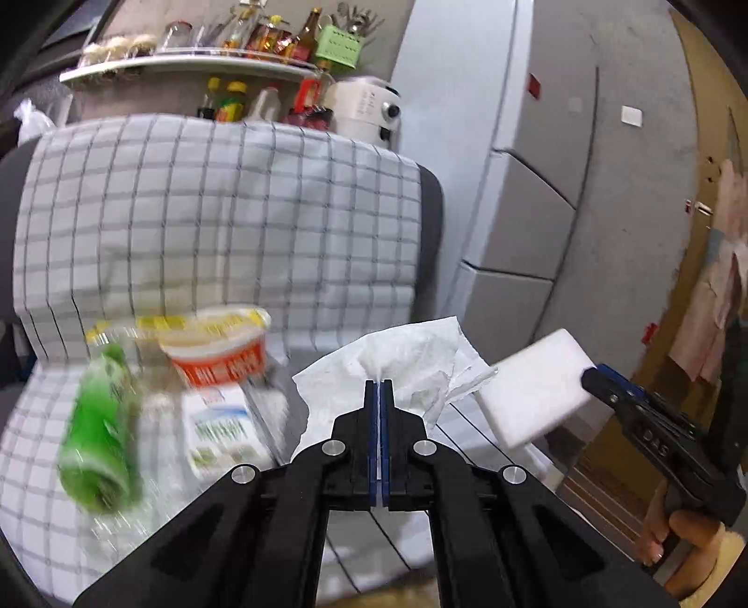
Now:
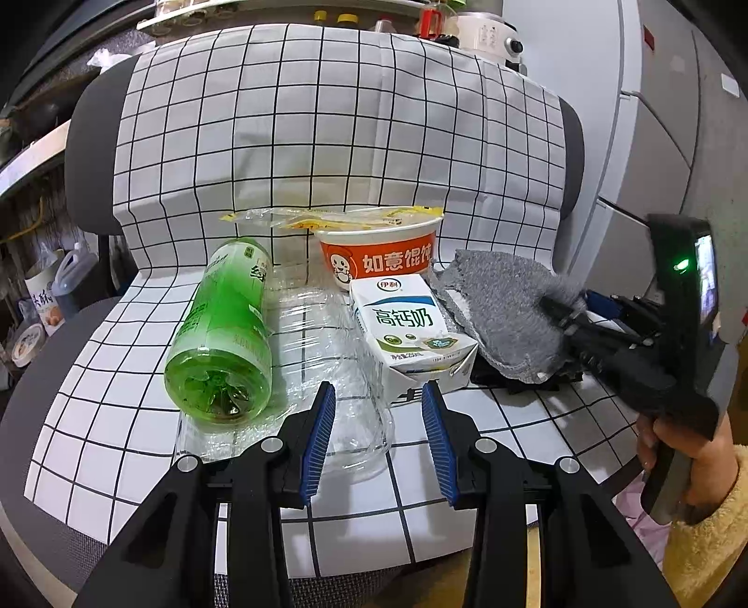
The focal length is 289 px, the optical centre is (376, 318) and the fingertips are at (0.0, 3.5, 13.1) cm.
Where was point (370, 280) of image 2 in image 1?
[199, 392]
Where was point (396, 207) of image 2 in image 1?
[235, 310]
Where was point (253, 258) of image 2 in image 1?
[113, 377]
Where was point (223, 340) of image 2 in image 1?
[90, 458]
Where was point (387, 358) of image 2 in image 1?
[195, 470]
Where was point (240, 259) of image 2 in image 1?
[101, 380]
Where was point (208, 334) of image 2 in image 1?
[78, 452]
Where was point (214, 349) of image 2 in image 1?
[84, 466]
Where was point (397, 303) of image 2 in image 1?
[216, 415]
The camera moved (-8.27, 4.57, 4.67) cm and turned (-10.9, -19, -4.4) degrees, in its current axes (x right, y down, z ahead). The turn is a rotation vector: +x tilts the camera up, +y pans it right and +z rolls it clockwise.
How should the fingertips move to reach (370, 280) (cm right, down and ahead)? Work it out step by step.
Same point in image 1: (199, 392)
Lens distortion: too large to triangulate
Estimated depth ≈ 23.9 cm
Right of the camera = (x - centre x) · depth / focal length = (370 - 376) · 23.9 / 289 = -0.5 cm
Down from the camera = (y - centre y) · depth / focal length = (280 - 318) · 23.9 / 289 = -3.1 cm
From the fingertips = (right, down, depth) - fingertips = (-0.5, -3.1, 23.9) - (0.0, 3.5, 13.1) = (-0.5, -6.6, 10.8) cm
Would closing now pinch that exact spot? no
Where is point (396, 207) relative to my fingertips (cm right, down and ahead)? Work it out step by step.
Same point in image 1: (235, 310)
Lens distortion: too large to triangulate
Estimated depth ≈ 32.9 cm
Right of the camera ≈ 2.3 cm
Down from the camera ≈ -13.4 cm
From the fingertips = (right, down, depth) - fingertips = (2.3, -13.4, 32.9) - (0.0, 3.5, 13.1) = (2.3, -16.9, 19.8) cm
Would closing now pinch that exact spot? no
